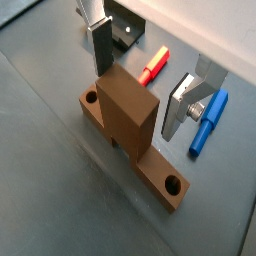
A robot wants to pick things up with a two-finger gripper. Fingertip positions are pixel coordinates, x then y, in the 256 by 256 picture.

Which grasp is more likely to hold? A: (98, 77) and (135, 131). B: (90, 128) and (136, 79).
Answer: B

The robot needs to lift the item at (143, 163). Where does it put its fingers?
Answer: [[85, 123], [144, 83]]

